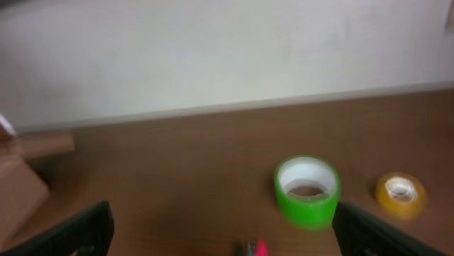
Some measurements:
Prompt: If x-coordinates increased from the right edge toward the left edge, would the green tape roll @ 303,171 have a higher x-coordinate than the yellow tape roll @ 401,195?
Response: yes

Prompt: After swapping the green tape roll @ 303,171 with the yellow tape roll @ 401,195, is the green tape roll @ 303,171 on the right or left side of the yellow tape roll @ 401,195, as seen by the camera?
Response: right

